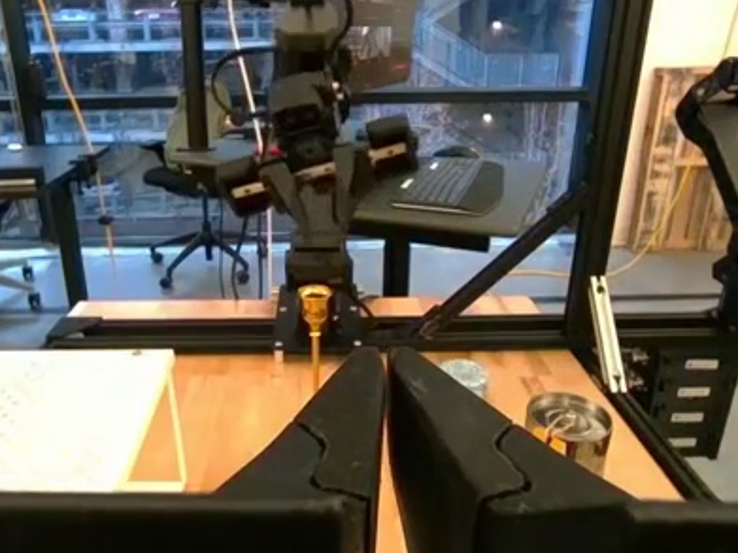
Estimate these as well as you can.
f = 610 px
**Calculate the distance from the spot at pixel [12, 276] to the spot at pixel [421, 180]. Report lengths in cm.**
~237.8 centimetres

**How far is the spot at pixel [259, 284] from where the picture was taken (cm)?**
~298.0 centimetres

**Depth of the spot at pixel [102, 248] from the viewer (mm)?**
~3025 millimetres

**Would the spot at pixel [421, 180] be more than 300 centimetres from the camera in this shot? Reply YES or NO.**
NO

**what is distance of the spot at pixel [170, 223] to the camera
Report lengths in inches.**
~133.0 inches

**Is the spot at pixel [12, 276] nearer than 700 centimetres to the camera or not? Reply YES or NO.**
YES

